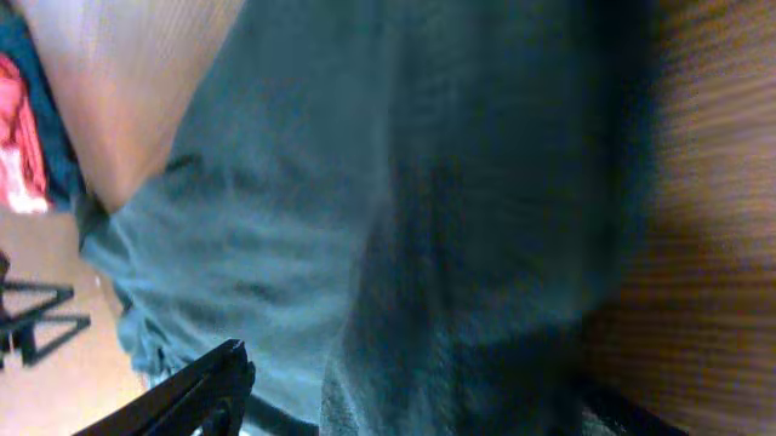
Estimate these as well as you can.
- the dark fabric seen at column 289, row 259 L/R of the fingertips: left
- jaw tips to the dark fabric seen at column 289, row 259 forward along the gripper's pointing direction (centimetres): 6
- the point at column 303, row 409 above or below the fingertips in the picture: below
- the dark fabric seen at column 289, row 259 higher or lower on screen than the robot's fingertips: higher
